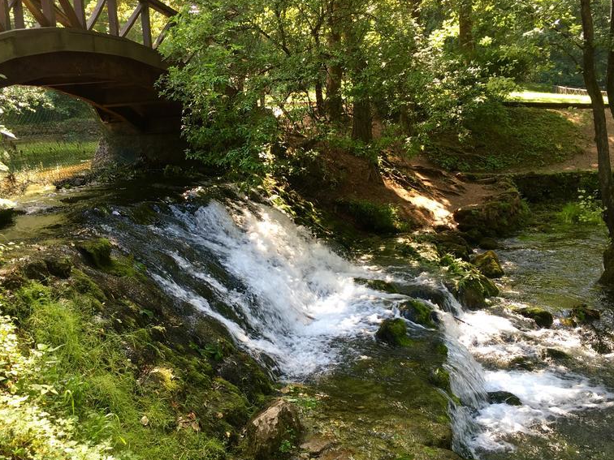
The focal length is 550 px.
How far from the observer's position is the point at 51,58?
1031 centimetres

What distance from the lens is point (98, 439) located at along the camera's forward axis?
4047 millimetres

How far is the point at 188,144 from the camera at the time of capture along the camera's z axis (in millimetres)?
16295

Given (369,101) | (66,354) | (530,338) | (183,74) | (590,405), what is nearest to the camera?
(66,354)

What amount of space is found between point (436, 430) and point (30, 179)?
46.8ft

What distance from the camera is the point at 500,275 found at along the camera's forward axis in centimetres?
1129

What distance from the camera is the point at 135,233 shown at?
28.5 feet

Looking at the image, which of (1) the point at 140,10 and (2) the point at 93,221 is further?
(1) the point at 140,10

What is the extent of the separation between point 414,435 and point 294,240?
239 inches

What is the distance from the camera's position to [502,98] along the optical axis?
558 inches

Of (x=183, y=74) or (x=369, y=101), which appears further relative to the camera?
(x=369, y=101)

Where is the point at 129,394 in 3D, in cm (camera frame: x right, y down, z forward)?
(-158, 147, 485)

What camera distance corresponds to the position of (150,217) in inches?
376

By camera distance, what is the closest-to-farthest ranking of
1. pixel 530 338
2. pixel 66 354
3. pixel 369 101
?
pixel 66 354 < pixel 530 338 < pixel 369 101

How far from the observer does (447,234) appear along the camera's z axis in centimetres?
1338

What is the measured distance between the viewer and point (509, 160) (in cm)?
1862

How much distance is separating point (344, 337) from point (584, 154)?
1428 centimetres

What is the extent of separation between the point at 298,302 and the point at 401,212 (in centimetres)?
566

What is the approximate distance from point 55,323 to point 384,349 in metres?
4.43

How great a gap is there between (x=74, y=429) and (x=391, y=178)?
12403 mm

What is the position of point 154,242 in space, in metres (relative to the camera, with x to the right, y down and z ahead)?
(-2.42, 0.19, 8.66)

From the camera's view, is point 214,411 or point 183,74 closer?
point 214,411

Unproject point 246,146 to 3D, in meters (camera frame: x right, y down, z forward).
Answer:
(-1.19, -1.64, 10.69)
